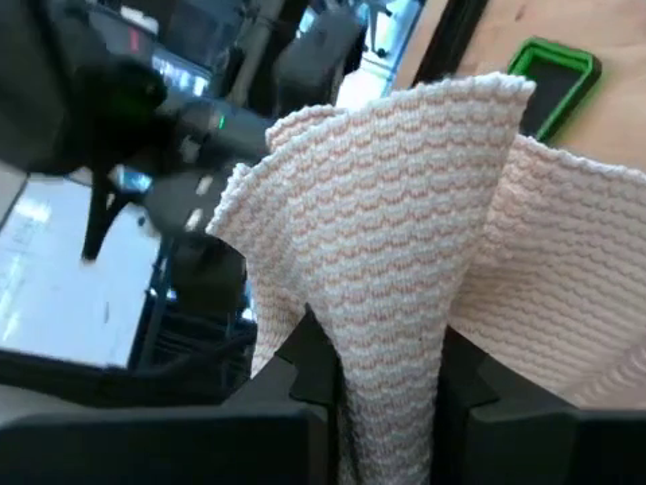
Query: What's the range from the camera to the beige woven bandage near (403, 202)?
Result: about 7cm
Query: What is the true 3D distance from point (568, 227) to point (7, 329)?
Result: about 292cm
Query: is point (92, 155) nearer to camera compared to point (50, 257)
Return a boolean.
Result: true
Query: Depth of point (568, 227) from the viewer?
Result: about 11cm
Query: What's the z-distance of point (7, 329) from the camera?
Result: about 237cm
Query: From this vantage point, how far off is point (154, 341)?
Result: about 270cm
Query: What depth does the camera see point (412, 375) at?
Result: about 7cm
